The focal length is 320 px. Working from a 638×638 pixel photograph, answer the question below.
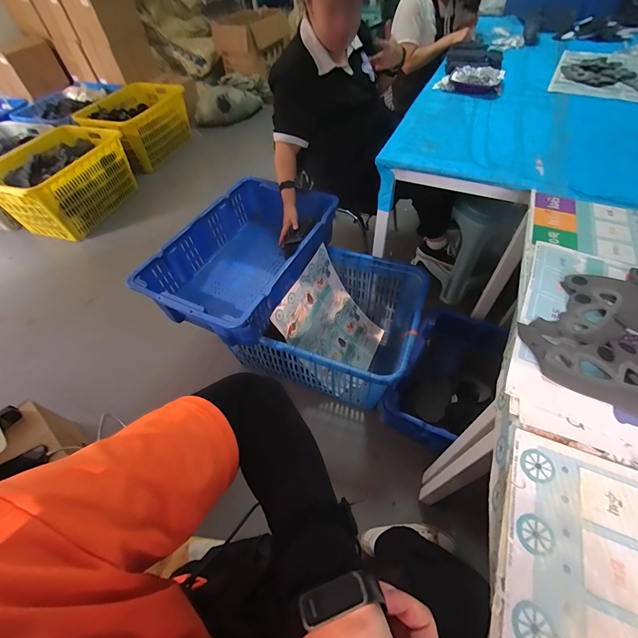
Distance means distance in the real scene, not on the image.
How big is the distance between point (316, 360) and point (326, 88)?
3.180 feet

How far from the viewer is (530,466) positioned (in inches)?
15.99

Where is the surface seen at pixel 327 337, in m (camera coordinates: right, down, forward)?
(0.035, 0.074, 1.292)

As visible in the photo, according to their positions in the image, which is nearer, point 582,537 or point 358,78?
point 582,537

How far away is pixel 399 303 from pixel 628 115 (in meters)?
0.99

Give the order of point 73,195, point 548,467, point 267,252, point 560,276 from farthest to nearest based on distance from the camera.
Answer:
point 73,195, point 267,252, point 560,276, point 548,467

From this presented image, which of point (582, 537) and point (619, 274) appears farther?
point (619, 274)

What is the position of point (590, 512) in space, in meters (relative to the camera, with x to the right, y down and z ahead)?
(0.323, 0.230, 0.374)

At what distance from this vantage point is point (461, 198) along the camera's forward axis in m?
1.30

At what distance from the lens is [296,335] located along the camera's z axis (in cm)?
112.8

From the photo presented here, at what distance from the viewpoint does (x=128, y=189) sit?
2.21 m

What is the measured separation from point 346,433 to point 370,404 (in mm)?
157

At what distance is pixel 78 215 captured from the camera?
2.04 m

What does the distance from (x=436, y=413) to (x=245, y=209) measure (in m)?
1.11

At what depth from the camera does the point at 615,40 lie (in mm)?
1607

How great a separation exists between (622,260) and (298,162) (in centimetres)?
108.3

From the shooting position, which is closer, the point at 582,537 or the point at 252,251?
the point at 582,537

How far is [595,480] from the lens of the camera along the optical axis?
15.53 inches

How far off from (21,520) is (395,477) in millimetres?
1097

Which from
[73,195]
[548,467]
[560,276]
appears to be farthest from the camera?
[73,195]

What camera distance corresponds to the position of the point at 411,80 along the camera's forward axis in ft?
6.01

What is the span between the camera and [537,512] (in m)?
0.38

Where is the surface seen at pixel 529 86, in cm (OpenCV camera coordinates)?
(84.8, -93.4, 126.6)
